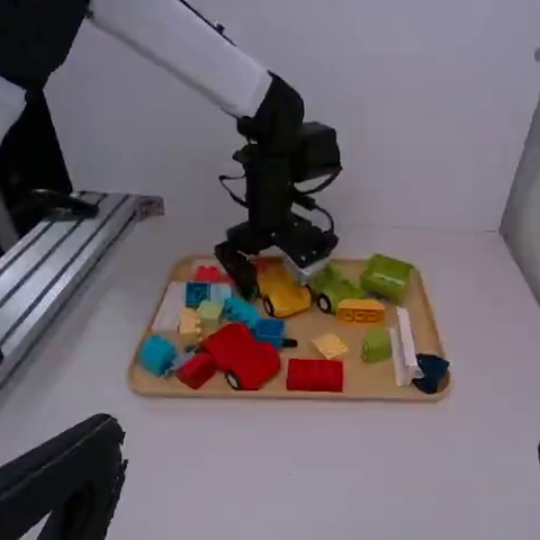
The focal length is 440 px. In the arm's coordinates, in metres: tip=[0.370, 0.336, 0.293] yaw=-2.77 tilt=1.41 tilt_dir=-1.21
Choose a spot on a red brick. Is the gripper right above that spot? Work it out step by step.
Red brick: at (314, 375)
Where the gripper would land: below the picture
Offset right in the picture ≈ -0.002 m
Offset up in the picture ≈ 0.289 m
Picture right, in the arm's axes = (cos(yaw), sin(yaw)) = (cos(-2.77), sin(-2.77)) = (-0.932, -0.363)
Picture up, in the arm's axes = (-sin(yaw), cos(yaw)) = (0.363, -0.932)
Move = offset right × picture right + offset up × picture up = -0.002 × (-0.932, -0.363) + 0.289 × (0.363, -0.932) = (0.107, -0.269) m
Goal = tip + move = (0.370, 0.336) + (0.107, -0.269) = (0.477, 0.067) m
Distance to move = √(0.107² + (-0.269)²) = 0.289 m
Lined up (within 0.02 m)? 0.289 ≥ 0.02, so no
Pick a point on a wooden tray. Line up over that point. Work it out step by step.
Wooden tray: at (275, 394)
Where the gripper would land: below the picture
Offset right in the picture ≈ -0.044 m
Offset up in the picture ≈ 0.272 m
Picture right, in the arm's axes = (cos(yaw), sin(yaw)) = (cos(-2.77), sin(-2.77)) = (-0.932, -0.363)
Picture up, in the arm's axes = (-sin(yaw), cos(yaw)) = (0.363, -0.932)
Move = offset right × picture right + offset up × picture up = -0.044 × (-0.932, -0.363) + 0.272 × (0.363, -0.932) = (0.140, -0.238) m
Goal = tip + move = (0.370, 0.336) + (0.140, -0.238) = (0.510, 0.098) m
Distance to move = √(0.140² + (-0.238)²) = 0.276 m
Lined up to begin with (within 0.02 m)? 0.276 ≥ 0.02, so no
